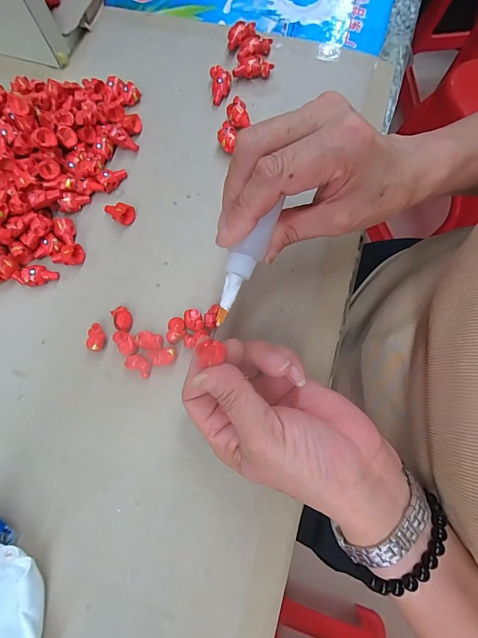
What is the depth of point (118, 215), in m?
0.28
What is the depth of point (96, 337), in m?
0.26
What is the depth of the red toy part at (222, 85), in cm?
31.4
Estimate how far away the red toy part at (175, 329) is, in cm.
26.1
